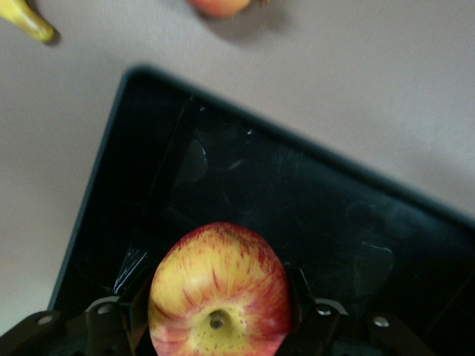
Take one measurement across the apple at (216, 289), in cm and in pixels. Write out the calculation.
True size ≈ 6.4 cm
Edge pixels: (150, 289), (289, 289)
Size in pixels = 289 - 150 = 139 px
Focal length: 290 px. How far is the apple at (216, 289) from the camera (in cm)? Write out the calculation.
Depth = focal length · true size / size in pixels = 290 · 6.4 / 139 = 13.4 cm
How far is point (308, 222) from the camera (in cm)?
26.3
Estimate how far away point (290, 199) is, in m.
0.26
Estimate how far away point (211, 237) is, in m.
0.14
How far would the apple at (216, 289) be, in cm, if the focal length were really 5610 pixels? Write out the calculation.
Depth = focal length · true size / size in pixels = 5610 · 6.4 / 139 = 258.3 cm
